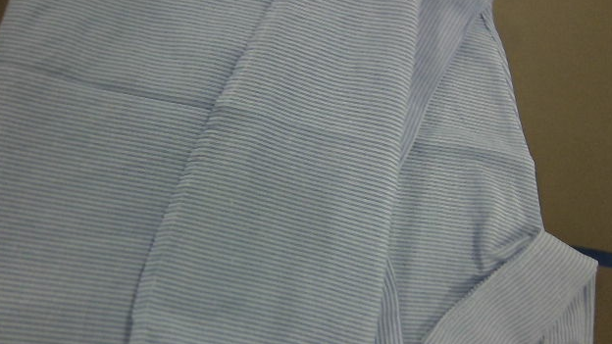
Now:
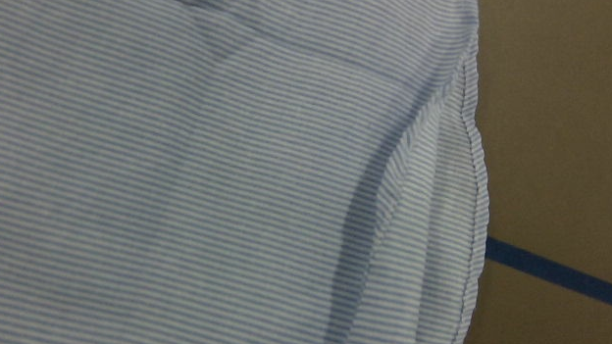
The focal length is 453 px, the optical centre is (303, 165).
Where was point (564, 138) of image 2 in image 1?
out of view
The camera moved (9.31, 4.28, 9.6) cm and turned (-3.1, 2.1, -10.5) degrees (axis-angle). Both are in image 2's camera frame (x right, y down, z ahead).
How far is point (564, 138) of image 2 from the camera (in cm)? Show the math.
In image 1: out of view, so can't triangulate
Estimated depth ≈ 22.2 cm
